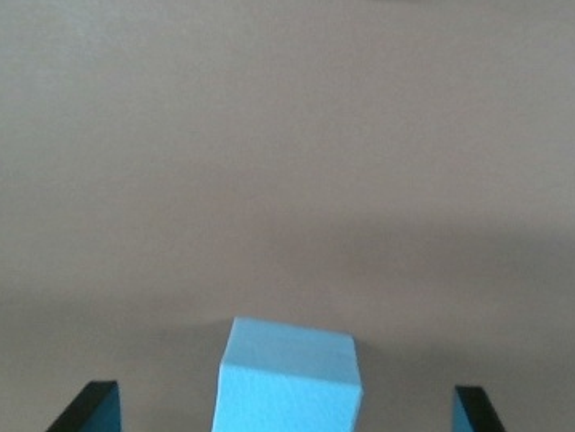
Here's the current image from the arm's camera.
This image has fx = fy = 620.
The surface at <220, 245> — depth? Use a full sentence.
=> From where the picture was taken, the surface at <220, 245> is about 0.309 m away.
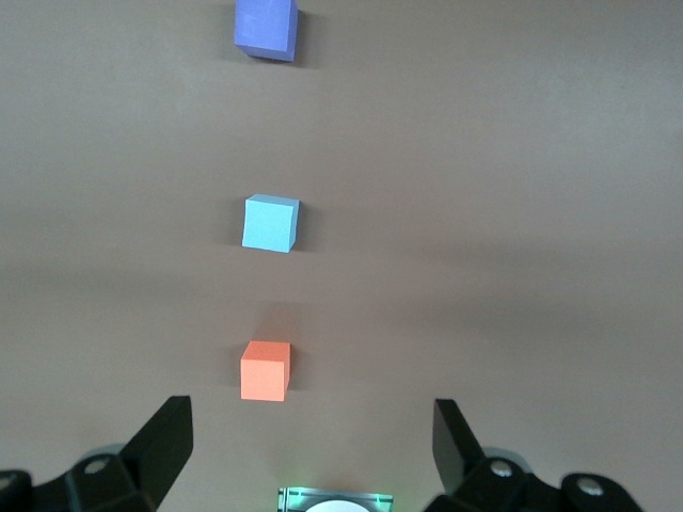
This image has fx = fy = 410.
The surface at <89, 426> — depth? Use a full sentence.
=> From where the picture was taken, the surface at <89, 426> is about 0.663 m away.
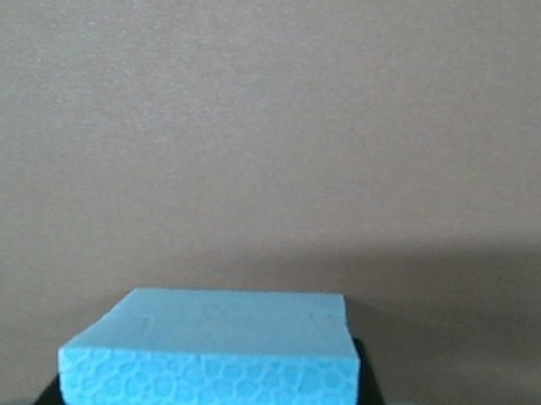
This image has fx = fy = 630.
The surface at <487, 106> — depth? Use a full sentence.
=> From where the picture was taken, the surface at <487, 106> is about 0.173 m away.
